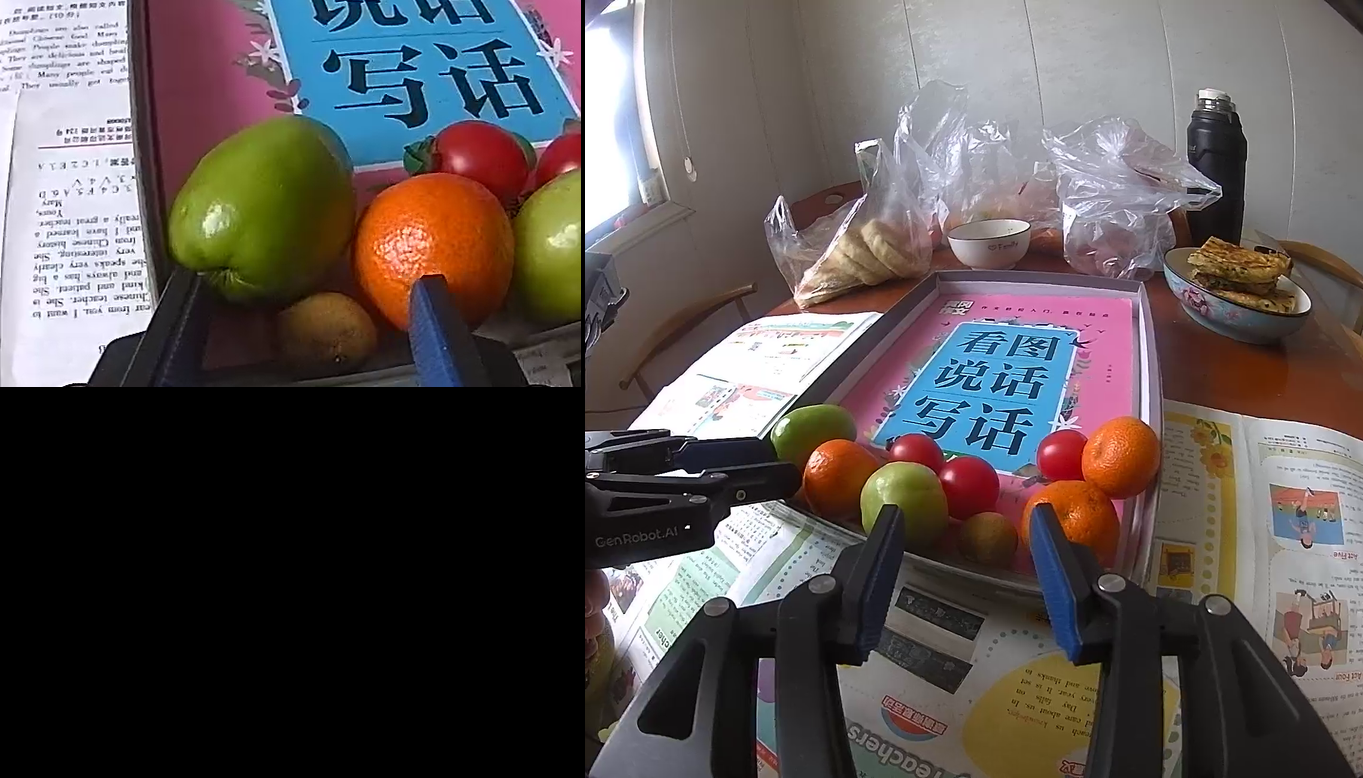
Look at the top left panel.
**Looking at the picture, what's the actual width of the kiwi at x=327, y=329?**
1.0 in

